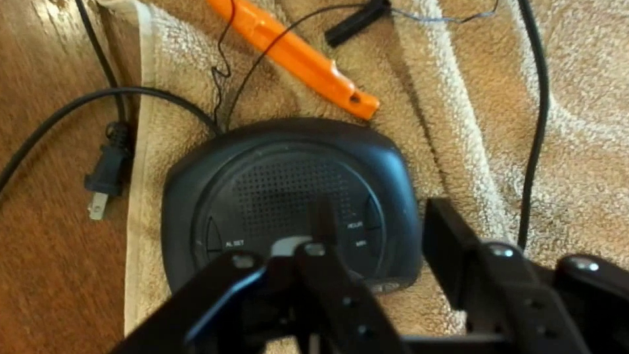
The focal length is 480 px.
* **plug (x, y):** x=108, y=166
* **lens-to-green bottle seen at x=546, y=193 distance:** Not found.
